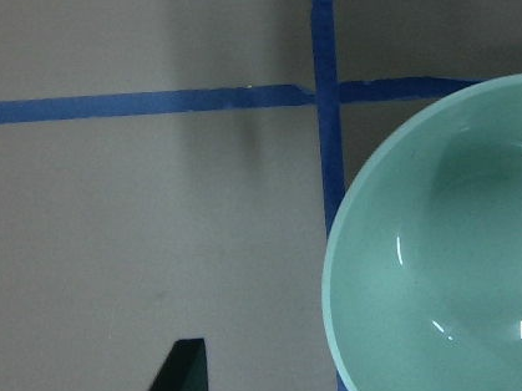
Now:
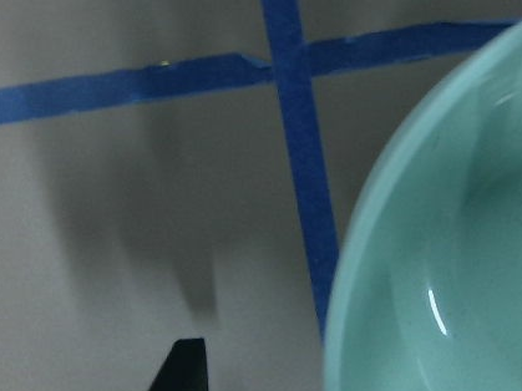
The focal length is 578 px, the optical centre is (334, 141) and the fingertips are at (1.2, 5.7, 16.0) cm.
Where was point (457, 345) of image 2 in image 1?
[416, 287]
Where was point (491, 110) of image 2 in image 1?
[451, 137]
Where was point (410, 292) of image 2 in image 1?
[388, 248]
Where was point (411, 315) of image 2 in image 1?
[387, 262]
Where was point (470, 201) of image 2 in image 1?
[433, 194]
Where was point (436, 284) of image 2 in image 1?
[406, 247]
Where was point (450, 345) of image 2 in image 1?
[411, 286]
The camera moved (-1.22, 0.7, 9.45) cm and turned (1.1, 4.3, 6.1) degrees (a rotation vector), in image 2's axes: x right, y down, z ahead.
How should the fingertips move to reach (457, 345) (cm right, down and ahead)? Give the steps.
Match in image 1: (416, 287)
Lens distortion: small
Corrected for the turn = (416, 287) rotated by (-1.1, -4.3, -6.1) degrees = (388, 290)
Parallax in x = 388 - 457 = -69 px
Pixels from centre = 388 - 334 = 54 px
Depth = (focal length * move right - pixels from centre * move ahead) / parallax = (578 * (-1.22) - 54 * 9.45) / (-69) = (-705.16 - 510.3) / (-69) = -1215.46 / (-69) = 17.6 cm
Right of the camera = (x - centre x) * depth / focal length = (457 - 334) * 17.6 / 578 = 3.7 cm
Down from the camera = (y - centre y) * depth / focal length = (345 - 141) * 17.6 / 578 = 6.2 cm
Offset = (right, down, depth) - fingertips = (3.7, 6.2, 17.6) - (1.2, 5.7, 16.0) = (2.5, 0.5, 1.6) cm
Between the fingers? no
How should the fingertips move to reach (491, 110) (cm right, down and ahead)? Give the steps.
Match in image 1: (451, 137)
Lens distortion: small
Corrected for the turn = (451, 137) rotated by (-1.1, -4.3, -6.1) degrees = (406, 138)
Parallax in x = 406 - 491 = -85 px
Pixels from centre = 406 - 334 = 72 px
Depth = (focal length * move right - pixels from centre * move ahead) / parallax = (578 * (-1.22) - 72 * 9.45) / (-85) = (-705.16 - 680.4) / (-85) = -1385.56 / (-85) = 16.3 cm
Right of the camera = (x - centre x) * depth / focal length = (491 - 334) * 16.3 / 578 = 4.4 cm
Down from the camera = (y - centre y) * depth / focal length = (110 - 141) * 16.3 / 578 = -0.9 cm
Offset = (right, down, depth) - fingertips = (4.4, -0.9, 16.3) - (1.2, 5.7, 16.0) = (3.2, -6.6, 0.3) cm
Between the fingers? no
